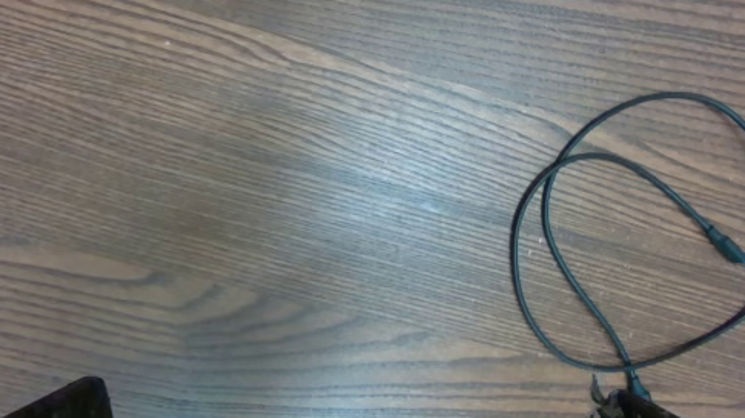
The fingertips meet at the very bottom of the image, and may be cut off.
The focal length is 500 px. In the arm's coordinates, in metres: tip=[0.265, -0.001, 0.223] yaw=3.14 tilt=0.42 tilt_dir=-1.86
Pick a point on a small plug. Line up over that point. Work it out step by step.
Small plug: at (727, 248)
Spot straight below the gripper: (316, 264)
Offset right in the picture ≈ 0.291 m
Offset up in the picture ≈ 0.010 m
Picture right, in the arm's axes = (cos(yaw), sin(yaw)) = (cos(3.14), sin(3.14)) = (-1.000, 0.002)
Picture up, in the arm's axes = (-sin(yaw), cos(yaw)) = (-0.002, -1.000)
Move = offset right · picture right + offset up · picture up = 0.291 · (-1.000, 0.002) + 0.010 · (-0.002, -1.000) = (-0.291, -0.009) m
Goal = tip + move = (0.265, -0.001) + (-0.291, -0.009) = (-0.026, -0.010) m
Distance to move = √((-0.291)² + (-0.009)²) = 0.291 m
Already lined up (within 0.02 m)? 0.291 ≥ 0.02, so no
